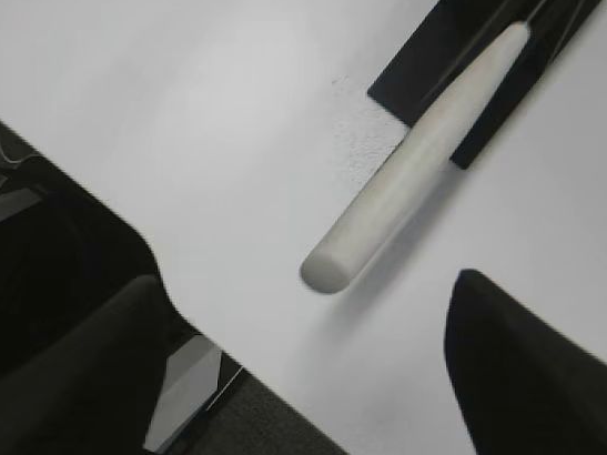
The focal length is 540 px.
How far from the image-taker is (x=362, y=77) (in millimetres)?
337

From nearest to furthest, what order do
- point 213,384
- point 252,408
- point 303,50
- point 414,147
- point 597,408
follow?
point 597,408 → point 414,147 → point 303,50 → point 213,384 → point 252,408

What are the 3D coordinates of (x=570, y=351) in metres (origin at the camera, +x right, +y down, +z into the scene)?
(0.042, 0.020, 0.087)

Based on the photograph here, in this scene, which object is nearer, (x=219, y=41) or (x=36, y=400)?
(x=36, y=400)

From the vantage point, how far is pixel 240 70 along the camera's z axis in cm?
33.8

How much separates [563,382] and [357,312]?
26.8 centimetres

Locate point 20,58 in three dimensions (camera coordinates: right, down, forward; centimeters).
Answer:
(-17.6, -10.5, 34.1)

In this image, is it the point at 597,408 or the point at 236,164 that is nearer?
the point at 597,408

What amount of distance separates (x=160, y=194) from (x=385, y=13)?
181 millimetres

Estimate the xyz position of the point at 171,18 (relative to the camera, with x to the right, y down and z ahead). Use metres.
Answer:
(-0.082, -0.130, 0.338)

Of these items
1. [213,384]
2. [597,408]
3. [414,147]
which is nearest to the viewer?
[597,408]

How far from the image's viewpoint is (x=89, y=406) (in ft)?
0.272

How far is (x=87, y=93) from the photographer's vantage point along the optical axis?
34.2 cm

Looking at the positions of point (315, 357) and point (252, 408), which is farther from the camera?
point (252, 408)

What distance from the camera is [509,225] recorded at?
1.110 feet

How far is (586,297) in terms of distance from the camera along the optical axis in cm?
33.8

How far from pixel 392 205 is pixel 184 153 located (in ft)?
0.614

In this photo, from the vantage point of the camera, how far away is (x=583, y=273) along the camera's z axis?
338 millimetres

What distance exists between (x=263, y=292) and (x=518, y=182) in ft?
0.570

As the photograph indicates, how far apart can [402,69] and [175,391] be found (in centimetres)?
59.7

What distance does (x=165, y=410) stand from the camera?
762mm

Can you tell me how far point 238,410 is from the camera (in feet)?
3.454
